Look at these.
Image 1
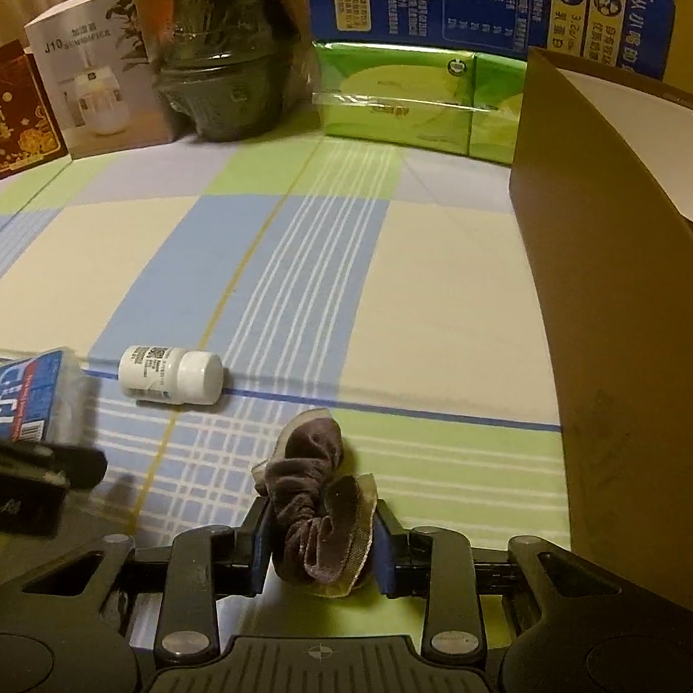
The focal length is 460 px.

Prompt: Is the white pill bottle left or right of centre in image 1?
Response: Left.

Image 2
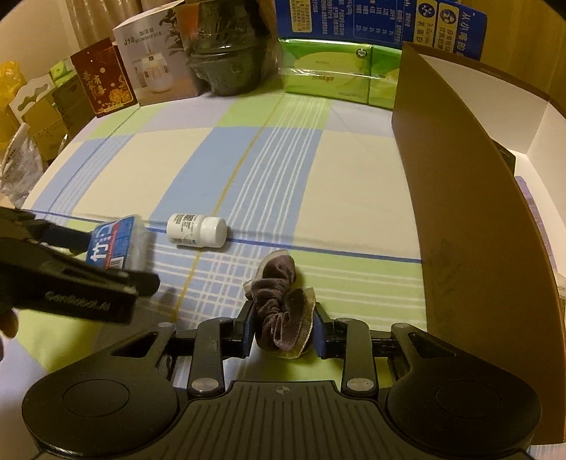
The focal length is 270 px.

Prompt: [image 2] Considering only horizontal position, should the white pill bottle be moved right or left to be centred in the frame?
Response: Right.

